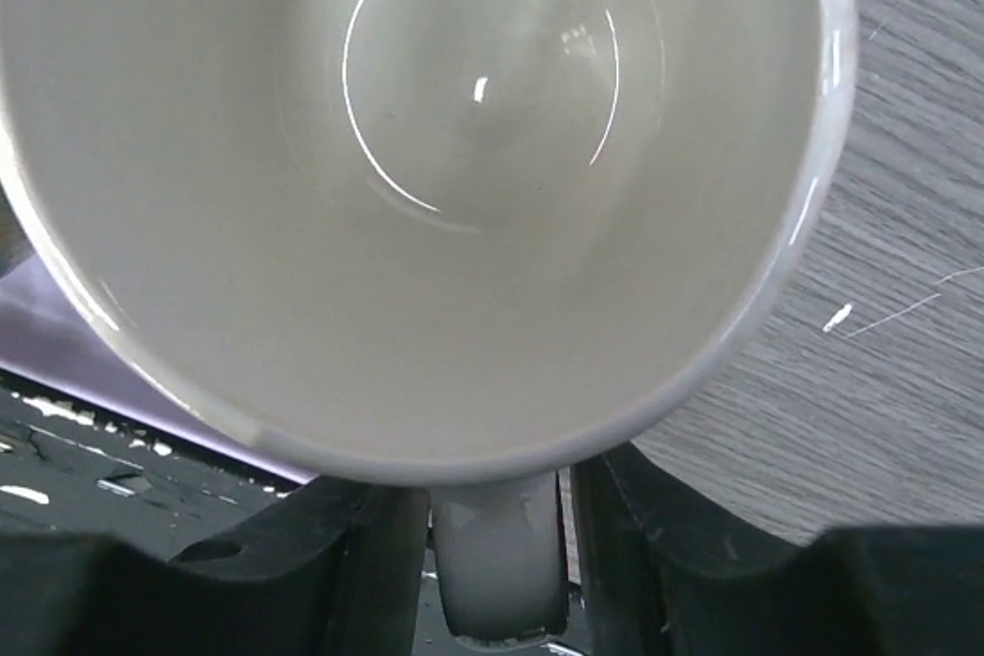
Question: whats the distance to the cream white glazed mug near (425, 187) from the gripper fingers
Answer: roughly 51 millimetres

